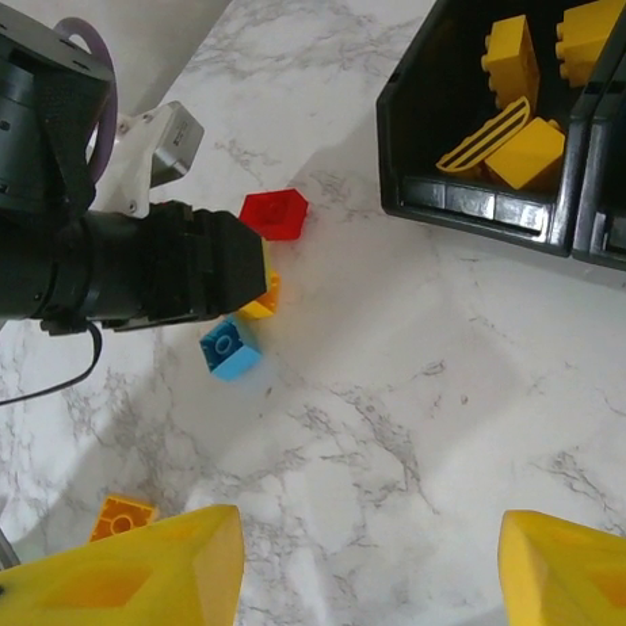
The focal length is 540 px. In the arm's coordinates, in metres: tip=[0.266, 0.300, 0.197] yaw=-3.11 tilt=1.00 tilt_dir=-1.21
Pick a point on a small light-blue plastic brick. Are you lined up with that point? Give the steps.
Small light-blue plastic brick: at (229, 346)
Going straight down, the gripper lands at: (557, 585)
Gap right in the picture ≈ -0.184 m
Gap up in the picture ≈ 0.147 m
Picture right, in the arm's axes = (cos(yaw), sin(yaw)) = (cos(-3.11), sin(-3.11)) = (-1.000, -0.032)
Picture up, in the arm's axes = (-sin(yaw), cos(yaw)) = (0.032, -1.000)
Move = gap right × picture right + gap up × picture up = -0.184 × (-1.000, -0.032) + 0.147 × (0.032, -1.000) = (0.189, -0.141) m
New position = tip + move = (0.266, 0.300) + (0.189, -0.141) = (0.455, 0.159) m
Length of the move = √(0.189² + (-0.141)²) = 0.236 m
Lined up (within 0.02 m)? 0.236 ≥ 0.02, so no
